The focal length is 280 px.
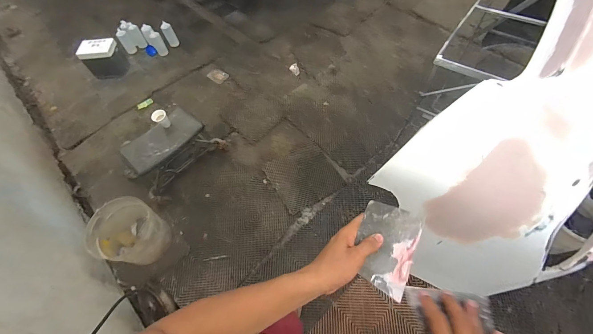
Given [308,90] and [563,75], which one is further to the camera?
[308,90]

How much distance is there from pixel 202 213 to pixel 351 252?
1449mm

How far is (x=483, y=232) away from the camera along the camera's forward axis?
2.493 feet

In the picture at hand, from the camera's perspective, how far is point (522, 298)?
1369mm

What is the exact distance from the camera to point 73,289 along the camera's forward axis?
3.655 feet

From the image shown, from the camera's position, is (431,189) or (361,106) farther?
(361,106)

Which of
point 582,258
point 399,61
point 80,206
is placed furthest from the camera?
point 399,61

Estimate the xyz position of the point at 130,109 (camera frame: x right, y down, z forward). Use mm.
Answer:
(-1298, -447, 2151)

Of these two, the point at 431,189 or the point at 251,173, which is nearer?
the point at 431,189

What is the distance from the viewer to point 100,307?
111.9 centimetres

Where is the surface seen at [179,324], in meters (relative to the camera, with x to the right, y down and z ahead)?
(-0.154, 0.207, 0.362)

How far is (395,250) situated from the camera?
452 millimetres

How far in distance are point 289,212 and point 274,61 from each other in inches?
52.88

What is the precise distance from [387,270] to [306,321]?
3.452 ft

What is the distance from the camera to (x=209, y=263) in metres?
1.529

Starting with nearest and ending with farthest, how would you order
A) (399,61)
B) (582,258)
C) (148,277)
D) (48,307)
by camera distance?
(582,258) → (48,307) → (148,277) → (399,61)

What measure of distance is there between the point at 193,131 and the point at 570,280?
2.071 meters

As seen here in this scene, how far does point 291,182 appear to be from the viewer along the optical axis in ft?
5.681

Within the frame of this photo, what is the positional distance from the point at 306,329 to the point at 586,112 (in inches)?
50.42

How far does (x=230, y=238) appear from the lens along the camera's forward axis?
1.601 metres

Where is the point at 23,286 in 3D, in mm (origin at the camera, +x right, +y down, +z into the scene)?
(-914, 399, 924)

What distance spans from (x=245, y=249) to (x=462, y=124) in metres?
1.252

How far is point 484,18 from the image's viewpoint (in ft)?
4.268
